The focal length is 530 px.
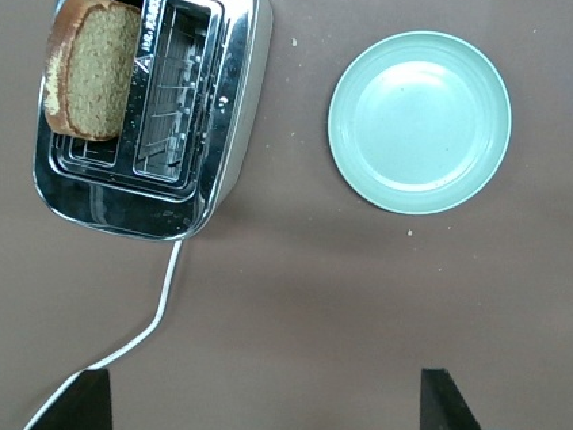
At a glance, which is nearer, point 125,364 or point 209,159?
point 209,159

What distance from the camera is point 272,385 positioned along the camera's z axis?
26.20 inches

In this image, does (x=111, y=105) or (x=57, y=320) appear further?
(x=57, y=320)

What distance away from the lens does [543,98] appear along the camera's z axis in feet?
1.880

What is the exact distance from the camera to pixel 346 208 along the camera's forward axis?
609mm

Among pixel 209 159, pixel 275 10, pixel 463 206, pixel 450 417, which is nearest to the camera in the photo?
pixel 450 417

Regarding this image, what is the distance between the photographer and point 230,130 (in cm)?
41.5

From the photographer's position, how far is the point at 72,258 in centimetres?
63.4

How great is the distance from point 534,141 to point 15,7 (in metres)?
0.599

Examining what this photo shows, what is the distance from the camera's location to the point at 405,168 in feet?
1.931

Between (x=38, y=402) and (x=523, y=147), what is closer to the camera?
(x=523, y=147)

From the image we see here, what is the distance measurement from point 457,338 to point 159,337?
363mm

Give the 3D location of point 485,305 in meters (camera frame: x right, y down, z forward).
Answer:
(0.240, 0.109, 0.632)

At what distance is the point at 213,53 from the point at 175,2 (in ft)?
0.159

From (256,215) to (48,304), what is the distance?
27.8 centimetres

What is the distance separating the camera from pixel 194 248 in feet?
2.056

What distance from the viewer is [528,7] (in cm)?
55.0

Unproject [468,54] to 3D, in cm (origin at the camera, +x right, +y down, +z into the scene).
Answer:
(19.4, -17.1, 54.6)

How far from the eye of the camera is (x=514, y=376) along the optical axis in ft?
2.141

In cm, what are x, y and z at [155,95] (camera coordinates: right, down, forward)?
(-10.5, -9.6, 41.7)

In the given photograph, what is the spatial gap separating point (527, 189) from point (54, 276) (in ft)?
1.862

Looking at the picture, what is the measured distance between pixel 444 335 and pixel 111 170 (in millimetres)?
440

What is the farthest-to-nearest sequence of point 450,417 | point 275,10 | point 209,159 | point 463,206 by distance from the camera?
point 463,206, point 275,10, point 209,159, point 450,417
